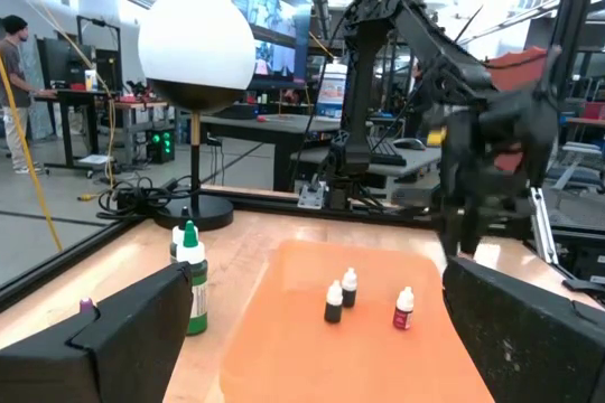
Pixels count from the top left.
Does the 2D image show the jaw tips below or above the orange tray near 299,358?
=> above
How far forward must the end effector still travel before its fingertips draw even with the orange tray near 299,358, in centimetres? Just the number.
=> 18.6
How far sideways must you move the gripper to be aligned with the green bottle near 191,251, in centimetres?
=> 10.0 to the left
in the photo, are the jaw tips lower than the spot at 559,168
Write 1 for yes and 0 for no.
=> 1
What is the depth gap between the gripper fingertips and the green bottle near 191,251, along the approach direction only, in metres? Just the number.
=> 0.223
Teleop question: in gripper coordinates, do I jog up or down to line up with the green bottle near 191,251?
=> down
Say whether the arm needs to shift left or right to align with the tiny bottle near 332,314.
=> right
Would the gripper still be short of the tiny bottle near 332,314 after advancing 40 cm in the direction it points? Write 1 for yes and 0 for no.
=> 0
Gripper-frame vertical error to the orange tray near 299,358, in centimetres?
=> 20.7 down
